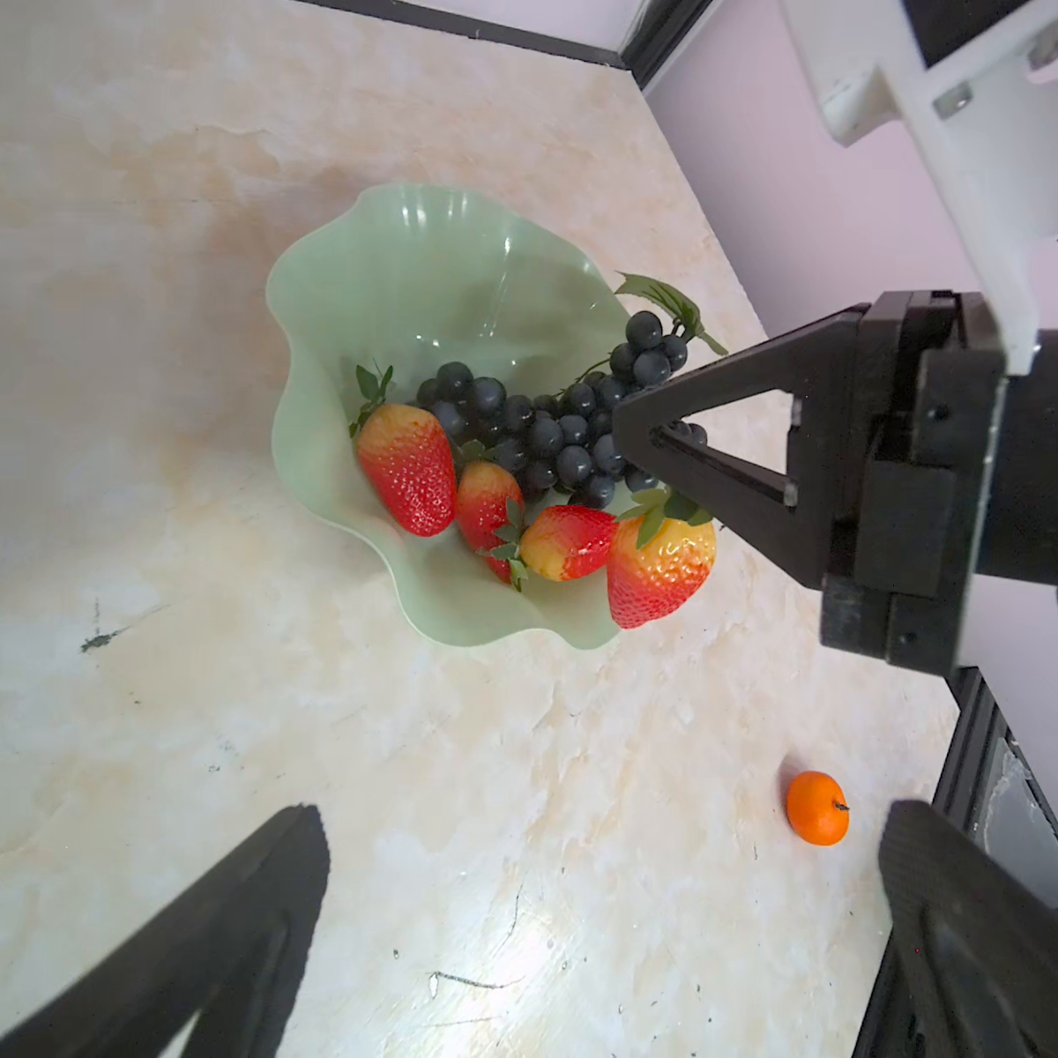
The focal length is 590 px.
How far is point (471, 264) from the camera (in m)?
0.323
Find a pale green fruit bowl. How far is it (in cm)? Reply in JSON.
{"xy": [428, 280], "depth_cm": 31.0}
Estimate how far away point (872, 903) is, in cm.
43.1
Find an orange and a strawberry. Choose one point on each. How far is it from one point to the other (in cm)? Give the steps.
Orange: pixel (815, 802), depth ~ 39.0 cm
Strawberry: pixel (563, 545), depth ~ 28.3 cm
Difference across the image ~ 23.0 cm
Depth difference = 39.0 - 28.3 = 10.7 cm
Distance = sqrt(difference across the image**2 + depth difference**2) = sqrt(23.0**2 + 10.7**2) = 25.4 cm
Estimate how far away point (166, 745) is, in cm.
21.4
